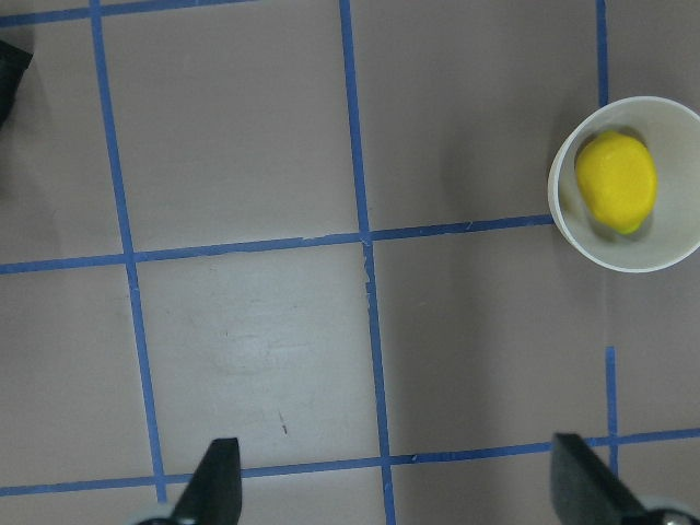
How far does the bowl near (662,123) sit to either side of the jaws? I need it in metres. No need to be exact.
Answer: right by 0.26
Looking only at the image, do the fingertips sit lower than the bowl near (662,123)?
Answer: yes
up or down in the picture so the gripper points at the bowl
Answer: up
